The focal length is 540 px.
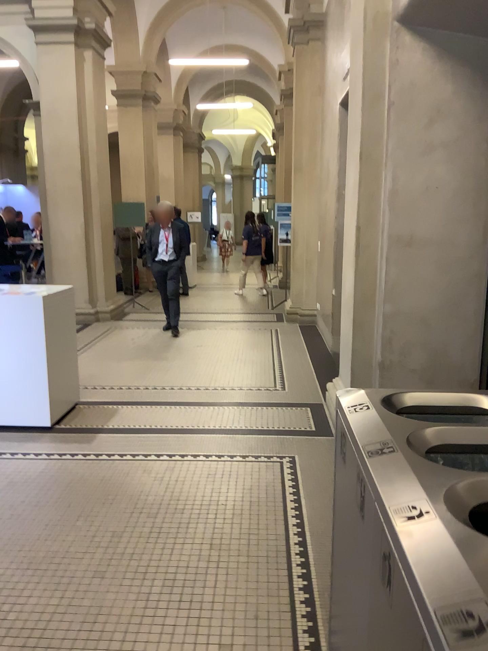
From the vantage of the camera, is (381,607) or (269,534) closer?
(381,607)

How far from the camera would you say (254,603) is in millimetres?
2146

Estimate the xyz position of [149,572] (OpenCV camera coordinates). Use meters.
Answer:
(-0.41, 1.11, 2.36)

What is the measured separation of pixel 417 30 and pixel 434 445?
9.44 ft

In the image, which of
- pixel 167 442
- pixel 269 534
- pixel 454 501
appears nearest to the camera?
pixel 454 501

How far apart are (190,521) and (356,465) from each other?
1.69m

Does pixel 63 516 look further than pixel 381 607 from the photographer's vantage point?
Yes

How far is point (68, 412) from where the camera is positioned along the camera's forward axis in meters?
4.27

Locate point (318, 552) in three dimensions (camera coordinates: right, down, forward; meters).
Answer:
(0.32, 1.00, 2.31)

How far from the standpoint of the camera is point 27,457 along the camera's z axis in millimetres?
3510

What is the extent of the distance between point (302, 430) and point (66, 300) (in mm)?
2067

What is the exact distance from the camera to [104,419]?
13.8ft

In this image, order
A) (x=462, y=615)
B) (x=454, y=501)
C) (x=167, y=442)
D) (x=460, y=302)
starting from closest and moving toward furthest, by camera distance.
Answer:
(x=462, y=615) → (x=454, y=501) → (x=460, y=302) → (x=167, y=442)

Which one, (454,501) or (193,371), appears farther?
(193,371)

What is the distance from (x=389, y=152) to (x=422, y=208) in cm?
43

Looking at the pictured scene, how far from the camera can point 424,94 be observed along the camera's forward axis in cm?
337

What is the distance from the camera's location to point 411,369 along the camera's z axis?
3.69 m

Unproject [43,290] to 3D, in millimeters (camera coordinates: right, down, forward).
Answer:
(-1472, -209, 3979)

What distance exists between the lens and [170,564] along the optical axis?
2408mm

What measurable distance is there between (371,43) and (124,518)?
324 centimetres

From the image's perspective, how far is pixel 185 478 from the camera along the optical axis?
320cm

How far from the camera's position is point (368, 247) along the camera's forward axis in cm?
371

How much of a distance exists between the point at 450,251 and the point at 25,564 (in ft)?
9.71
